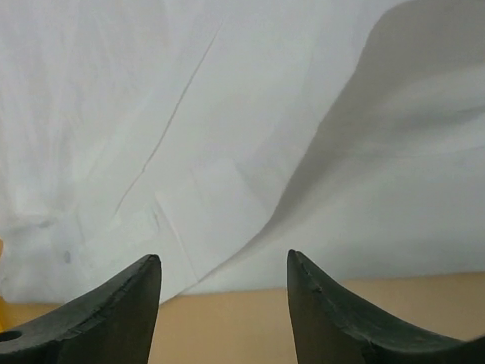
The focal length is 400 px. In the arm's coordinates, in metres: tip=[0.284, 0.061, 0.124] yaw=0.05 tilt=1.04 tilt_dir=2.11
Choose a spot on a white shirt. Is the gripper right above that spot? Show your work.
White shirt: pixel (215, 96)
Spot straight below the gripper: (331, 242)
Gap right in the image ~ -0.074 m
Gap up in the image ~ 0.091 m
Image right, in the arm's axes = (cos(yaw), sin(yaw)) = (cos(0.05), sin(0.05)) = (0.999, 0.050)
Image up, in the arm's axes = (-sin(yaw), cos(yaw)) = (-0.050, 0.999)
Move = gap right * image right + gap up * image up = -0.074 * (0.999, 0.050) + 0.091 * (-0.050, 0.999) = (-0.078, 0.087) m
Goal = tip + move = (0.284, 0.061) + (-0.078, 0.087) = (0.206, 0.148) m
Distance to move = sqrt((-0.078)**2 + 0.087**2) = 0.117 m
Lined up (within 0.02 m)? 0.117 >= 0.02, so no
